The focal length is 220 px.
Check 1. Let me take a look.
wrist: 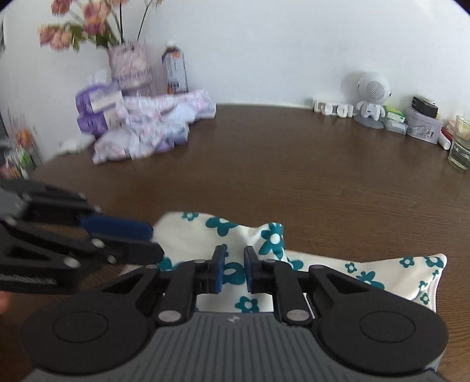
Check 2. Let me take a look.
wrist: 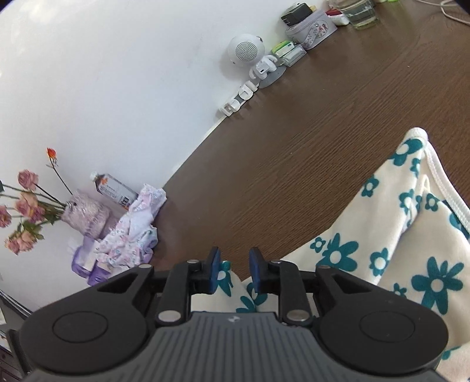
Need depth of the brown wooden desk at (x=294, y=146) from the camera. approximately 251mm
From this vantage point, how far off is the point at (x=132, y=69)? approximately 442mm
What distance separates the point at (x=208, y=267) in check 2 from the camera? approximately 99mm
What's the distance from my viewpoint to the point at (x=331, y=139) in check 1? approximately 383mm
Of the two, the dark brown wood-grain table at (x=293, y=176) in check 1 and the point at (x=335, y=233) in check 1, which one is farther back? the dark brown wood-grain table at (x=293, y=176) in check 1
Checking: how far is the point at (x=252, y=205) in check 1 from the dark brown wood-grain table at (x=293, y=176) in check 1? approximately 81mm
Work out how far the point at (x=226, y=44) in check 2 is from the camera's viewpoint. approximately 439mm
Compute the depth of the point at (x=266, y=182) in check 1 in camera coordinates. approximately 292mm
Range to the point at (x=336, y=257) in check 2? approximately 121mm
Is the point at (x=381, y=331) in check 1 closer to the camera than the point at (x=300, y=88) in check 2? yes
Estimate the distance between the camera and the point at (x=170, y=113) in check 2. approximately 530mm
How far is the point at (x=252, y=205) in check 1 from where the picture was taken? approximately 260mm
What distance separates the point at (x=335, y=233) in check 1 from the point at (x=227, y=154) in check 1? approximately 218mm
